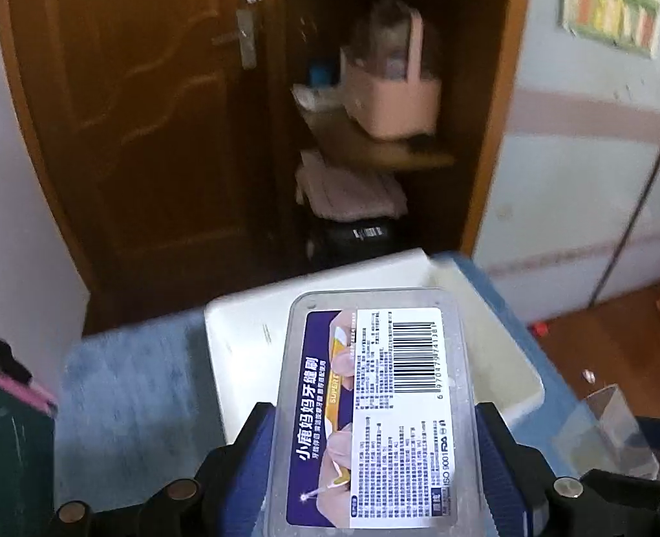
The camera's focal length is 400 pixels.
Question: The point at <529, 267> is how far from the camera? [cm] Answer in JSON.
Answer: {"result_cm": 110.7}

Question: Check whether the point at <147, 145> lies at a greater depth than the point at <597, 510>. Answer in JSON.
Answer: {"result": true}

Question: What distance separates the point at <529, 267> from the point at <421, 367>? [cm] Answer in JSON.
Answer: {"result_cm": 115.7}

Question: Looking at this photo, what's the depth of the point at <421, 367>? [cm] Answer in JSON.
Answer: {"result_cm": 10.8}

